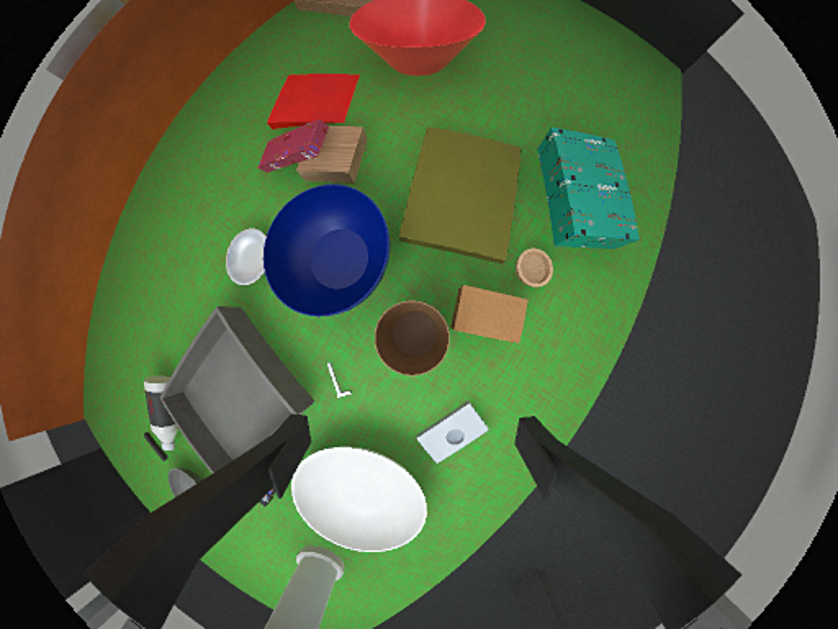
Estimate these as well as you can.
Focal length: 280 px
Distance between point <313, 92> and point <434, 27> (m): 0.25
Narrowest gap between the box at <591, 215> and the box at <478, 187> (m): 0.04
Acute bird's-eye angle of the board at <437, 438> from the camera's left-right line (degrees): 36
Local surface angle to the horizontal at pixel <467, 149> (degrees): 0
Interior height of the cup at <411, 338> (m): 0.08
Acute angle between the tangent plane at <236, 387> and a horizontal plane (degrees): 0
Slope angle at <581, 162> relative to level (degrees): 0
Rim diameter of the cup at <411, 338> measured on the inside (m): 0.07
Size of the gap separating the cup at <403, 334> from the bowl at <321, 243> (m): 0.03
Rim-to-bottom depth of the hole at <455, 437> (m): 0.01
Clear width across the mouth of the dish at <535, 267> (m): 0.04
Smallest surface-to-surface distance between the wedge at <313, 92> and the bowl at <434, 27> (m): 0.05
